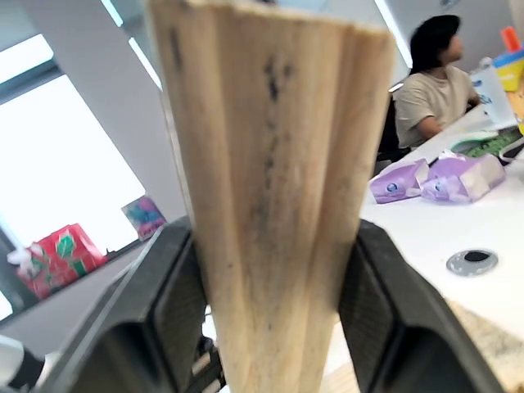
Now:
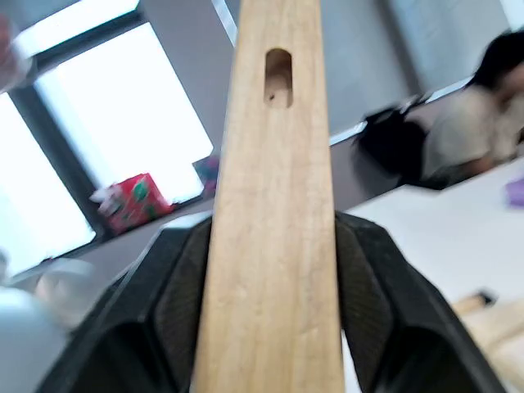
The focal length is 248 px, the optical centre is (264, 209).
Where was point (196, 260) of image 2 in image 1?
on the gripper
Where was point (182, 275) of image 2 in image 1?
on the gripper
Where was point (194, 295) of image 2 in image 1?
on the gripper
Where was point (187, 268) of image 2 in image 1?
on the gripper
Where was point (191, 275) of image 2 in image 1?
on the gripper
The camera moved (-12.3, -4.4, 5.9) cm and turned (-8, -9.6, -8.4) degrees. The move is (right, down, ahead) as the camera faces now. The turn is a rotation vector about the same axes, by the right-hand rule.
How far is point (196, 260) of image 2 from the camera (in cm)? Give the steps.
In image 1: it moves with the camera, so can't triangulate
Depth ≈ 7.0 cm
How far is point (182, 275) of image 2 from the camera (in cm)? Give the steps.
In image 1: it moves with the camera, so can't triangulate
Depth ≈ 6.2 cm
